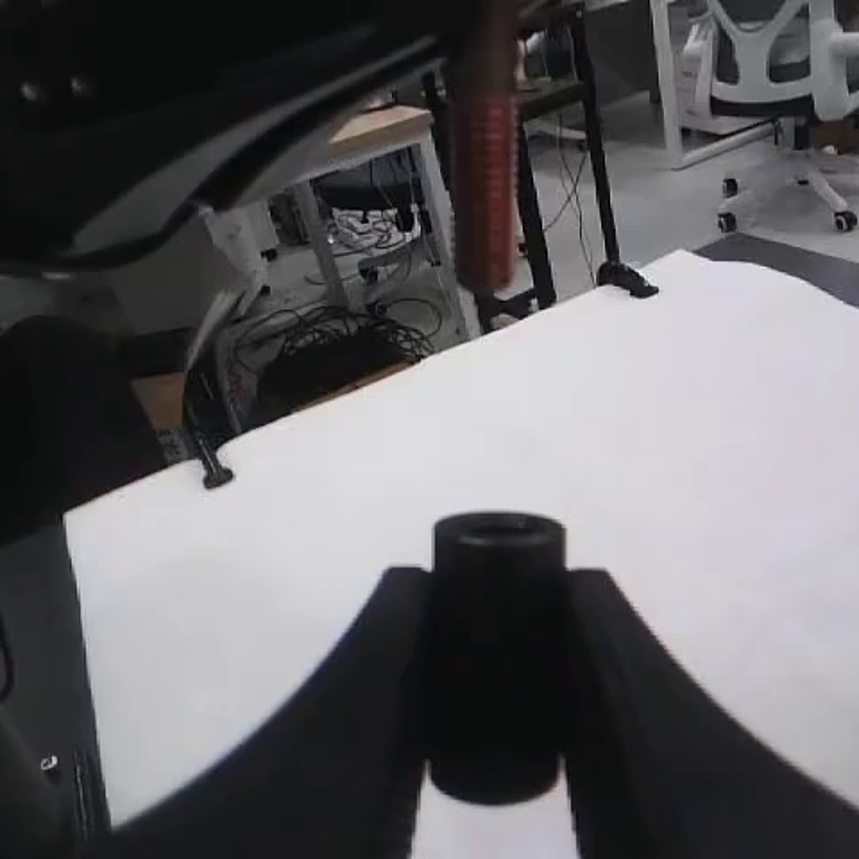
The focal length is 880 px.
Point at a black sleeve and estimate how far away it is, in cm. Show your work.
Location: (496, 664)
Opposite edges: (496, 512), (496, 806)
Span in the image = 806 - 512 = 294 px
Real span ≈ 3.5 cm
Depth = focal length × real span / span in the image = 880 × 3.5 / 294 = 10.5 cm
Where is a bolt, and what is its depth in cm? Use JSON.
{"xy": [485, 161], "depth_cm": 11.2}
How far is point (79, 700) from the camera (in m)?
0.483
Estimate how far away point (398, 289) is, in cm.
305.1
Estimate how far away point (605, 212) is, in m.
2.394
